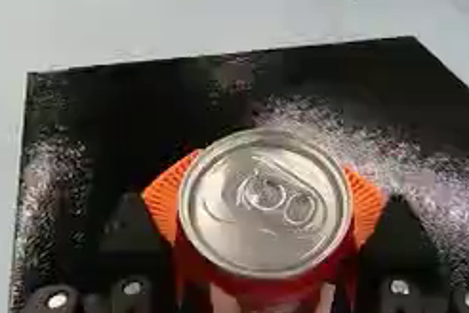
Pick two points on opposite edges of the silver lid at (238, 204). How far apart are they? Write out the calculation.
Physical size ≈ 6.0 cm
Edge pixels: (178, 204), (351, 204)
Apparent size = 351 - 178 = 173 px
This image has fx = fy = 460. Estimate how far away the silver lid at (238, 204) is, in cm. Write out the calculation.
Distance from the camera = focal length · physical size / apparent size = 460 · 6.0 / 173 = 16.0 cm
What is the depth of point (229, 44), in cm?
211.4
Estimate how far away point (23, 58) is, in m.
1.827
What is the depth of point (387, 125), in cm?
46.9
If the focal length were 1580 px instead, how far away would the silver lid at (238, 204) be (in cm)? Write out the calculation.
Distance from the camera = focal length · physical size / apparent size = 1580 · 6.0 / 173 = 54.8 cm
